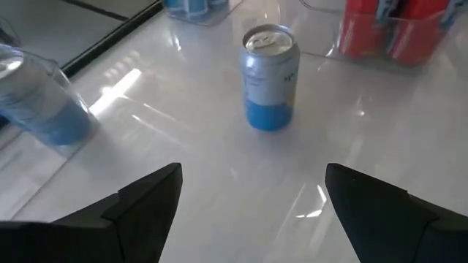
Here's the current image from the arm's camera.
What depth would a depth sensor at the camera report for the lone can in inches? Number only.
9.9
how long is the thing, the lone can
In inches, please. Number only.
5.2
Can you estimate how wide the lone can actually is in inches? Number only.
2.5
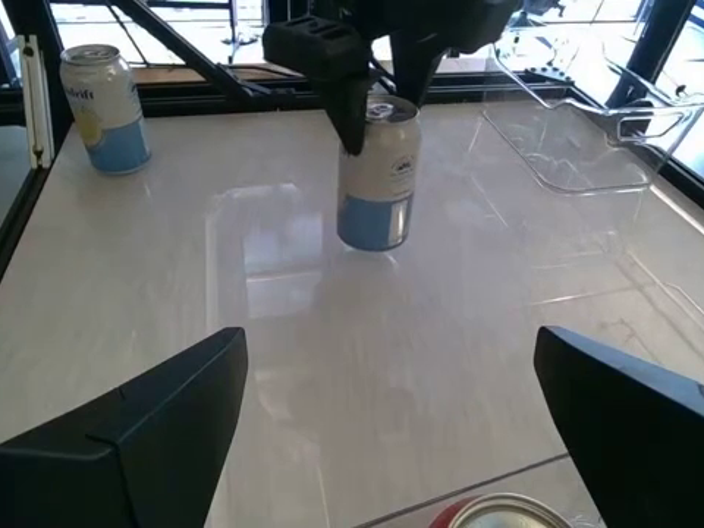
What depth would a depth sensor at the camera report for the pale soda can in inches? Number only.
14.8
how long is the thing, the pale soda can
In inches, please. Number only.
5.1
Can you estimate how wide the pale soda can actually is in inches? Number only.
2.4
